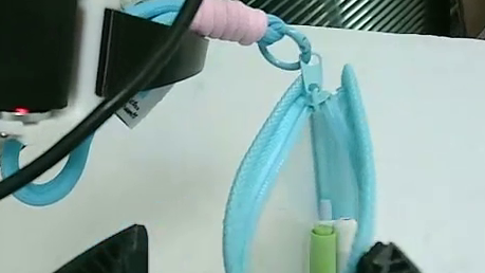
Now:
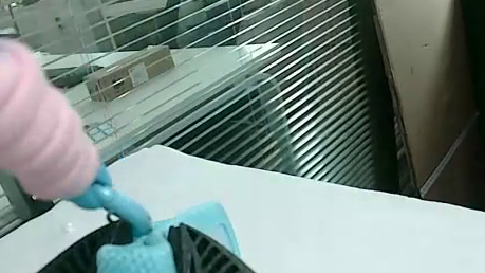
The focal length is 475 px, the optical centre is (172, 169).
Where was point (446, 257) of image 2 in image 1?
[470, 164]
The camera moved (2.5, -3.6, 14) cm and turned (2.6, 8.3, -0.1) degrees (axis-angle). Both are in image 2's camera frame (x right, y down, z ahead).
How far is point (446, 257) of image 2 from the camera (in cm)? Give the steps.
Same point in image 1: (470, 164)
Lens distortion: small
Without the rotation = (470, 164) rotated by (-2.6, -8.3, 0.1) degrees = (382, 186)
Parallax in y = 186 - 257 = -71 px
Pixels from centre = 186 - 169 = 17 px
Depth = (focal length · move down - pixels from centre · move ahead) / parallax = (475 · (-3.6) - 17 · 14) / (-71) = (-1710 - 238) / (-71) = -1948 / (-71) = 27.4 cm
